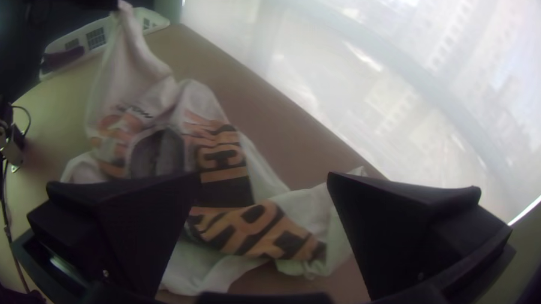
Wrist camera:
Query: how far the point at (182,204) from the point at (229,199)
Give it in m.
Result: 0.222
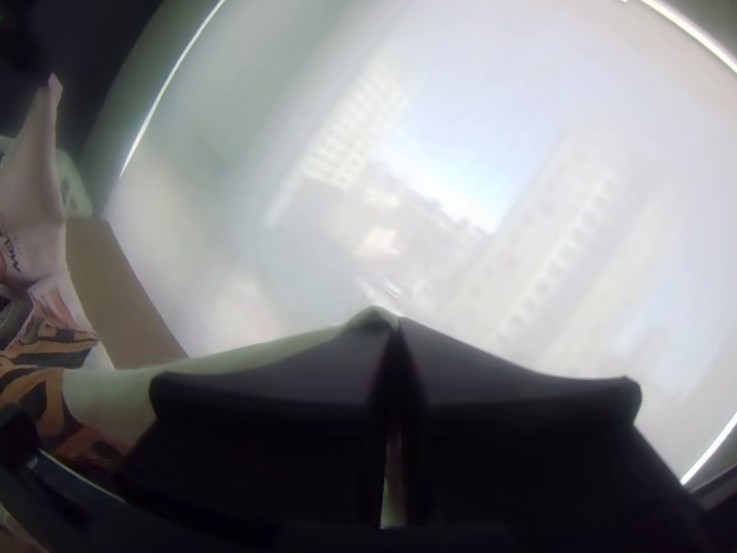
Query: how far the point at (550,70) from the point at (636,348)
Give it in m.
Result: 0.574
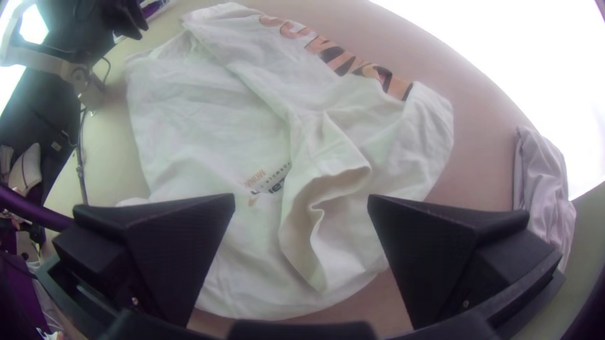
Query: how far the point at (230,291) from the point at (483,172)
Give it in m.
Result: 0.352
